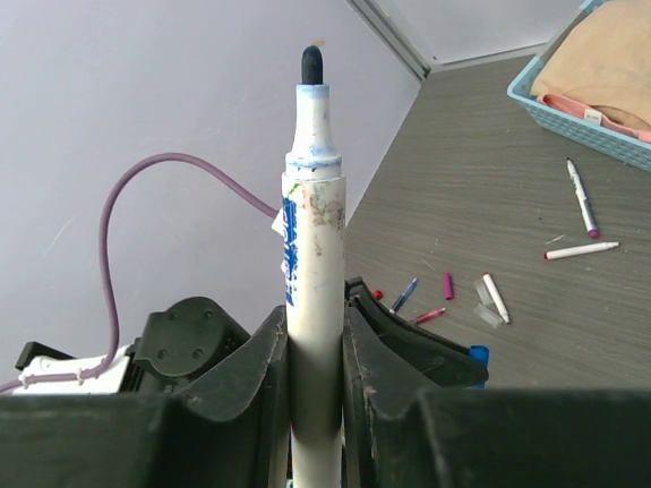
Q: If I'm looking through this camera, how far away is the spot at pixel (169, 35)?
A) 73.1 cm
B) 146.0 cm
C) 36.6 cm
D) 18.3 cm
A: A) 73.1 cm
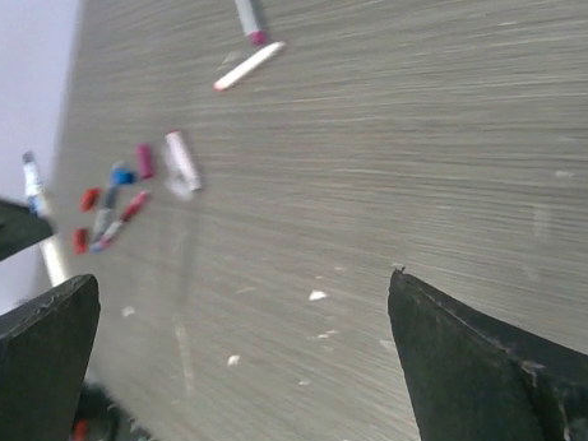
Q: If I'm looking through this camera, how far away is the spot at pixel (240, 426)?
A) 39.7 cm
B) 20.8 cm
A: A) 39.7 cm
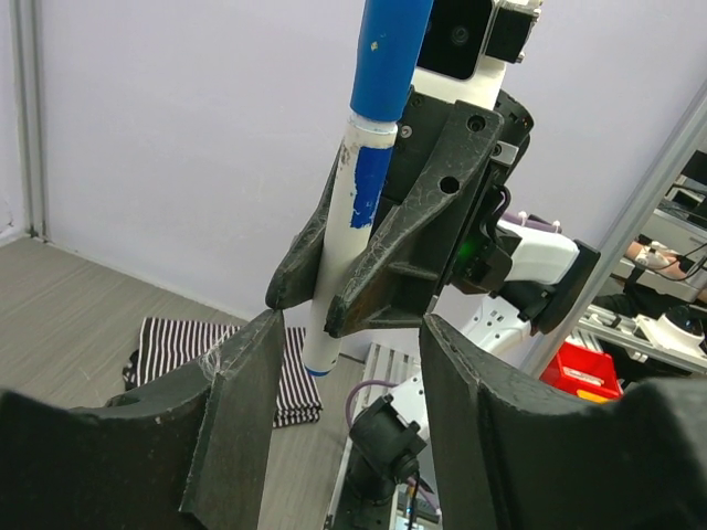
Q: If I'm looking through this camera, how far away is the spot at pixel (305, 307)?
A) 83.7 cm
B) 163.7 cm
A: A) 83.7 cm
